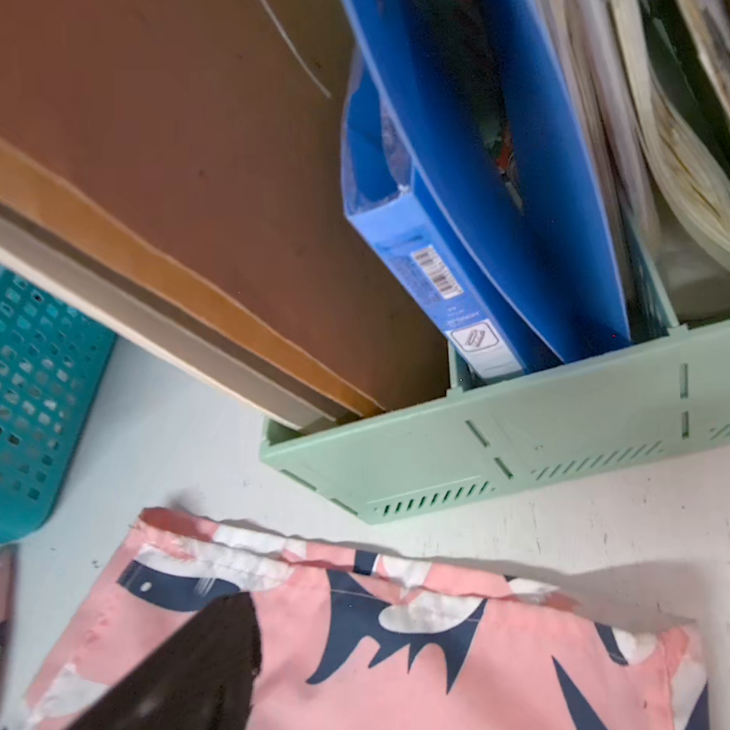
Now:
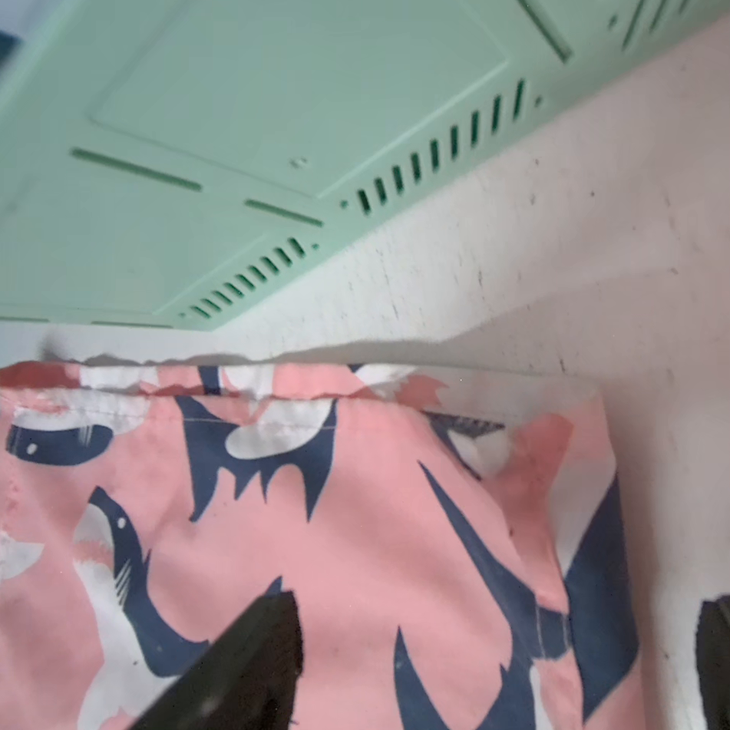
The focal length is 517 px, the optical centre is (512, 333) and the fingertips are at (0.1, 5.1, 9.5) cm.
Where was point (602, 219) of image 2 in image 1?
[688, 522]
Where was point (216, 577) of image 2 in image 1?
out of view
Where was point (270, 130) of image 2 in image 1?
[544, 432]
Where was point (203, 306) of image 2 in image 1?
[391, 507]
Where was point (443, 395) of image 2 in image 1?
[578, 611]
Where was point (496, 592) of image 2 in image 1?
out of view
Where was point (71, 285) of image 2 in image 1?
[343, 472]
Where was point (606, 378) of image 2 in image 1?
[688, 621]
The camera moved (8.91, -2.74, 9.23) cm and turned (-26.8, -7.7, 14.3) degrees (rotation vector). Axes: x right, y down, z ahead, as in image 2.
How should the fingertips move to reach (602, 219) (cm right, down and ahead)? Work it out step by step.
In image 1: (688, 522)
Lens distortion: small
Without the rotation = (688, 522) rotated by (26.8, 7.7, -14.3) degrees = (774, 219)
Shift in x = 774 - 602 = 172 px
Pixels from centre = 774 - 512 = 262 px
Depth = (focal length × move right - pixels from centre × move ahead) / shift = (517 × 8.91 - 262 × 9.23) / 172 = (4606.47 - 2418.26) / 172 = 2188.21 / 172 = 12.7 cm
Right of the camera ≈ 2.2 cm
Down from the camera ≈ -2.6 cm
From the fingertips = (right, down, depth) - fingertips = (2.2, -2.6, 12.7) - (0.1, 5.1, 9.5) = (2.1, -7.7, 3.2) cm
Is that point where the fingertips would close? no
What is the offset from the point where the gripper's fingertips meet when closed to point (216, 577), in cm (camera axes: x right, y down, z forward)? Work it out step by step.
In image 1: out of view, so can't triangulate
Estimated depth ≈ 19.0 cm
Right of the camera ≈ -10.9 cm
Down from the camera ≈ 8.4 cm
From the fingertips = (right, down, depth) - fingertips = (-10.9, 8.4, 19.0) - (0.1, 5.1, 9.5) = (-11.0, 3.3, 9.5) cm
Is that point where the fingertips would close? no
